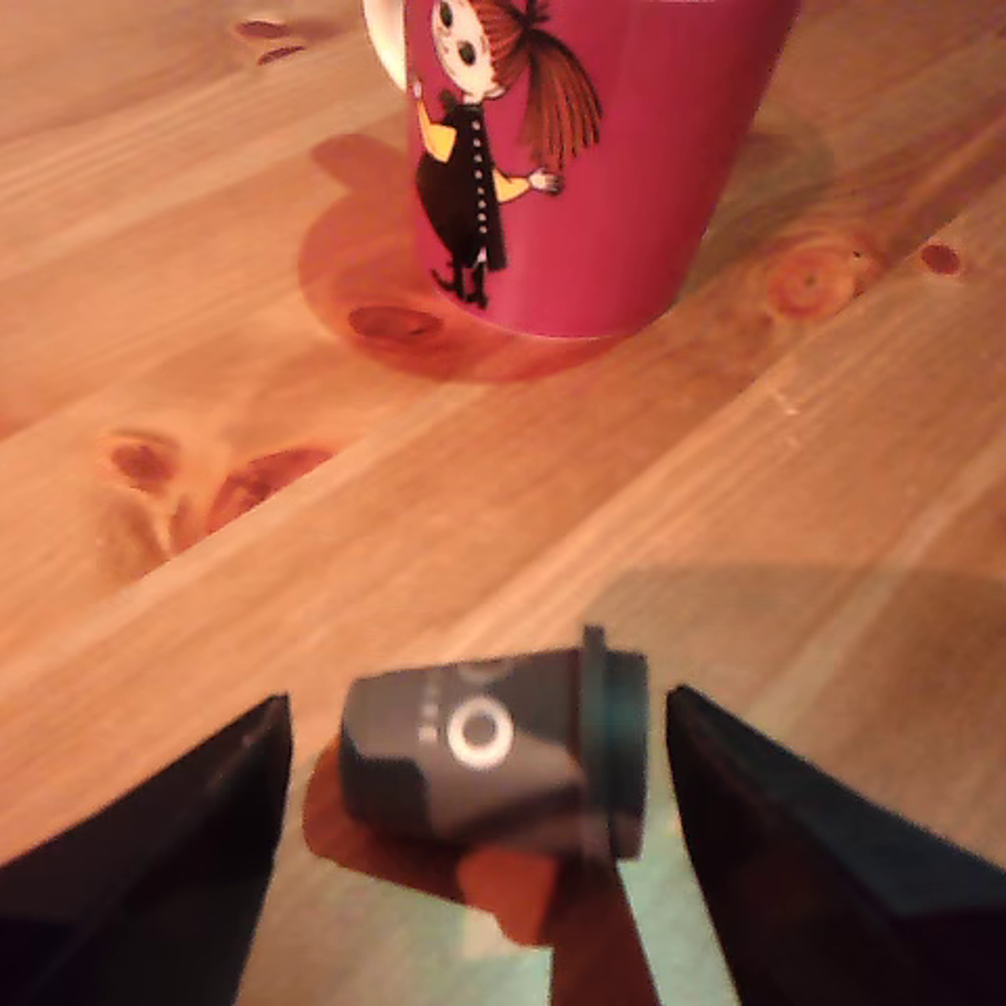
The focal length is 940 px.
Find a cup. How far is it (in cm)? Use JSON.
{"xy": [518, 753], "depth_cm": 12.3}
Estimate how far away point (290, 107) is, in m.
0.284
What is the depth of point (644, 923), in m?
0.142
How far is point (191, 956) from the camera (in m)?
0.093
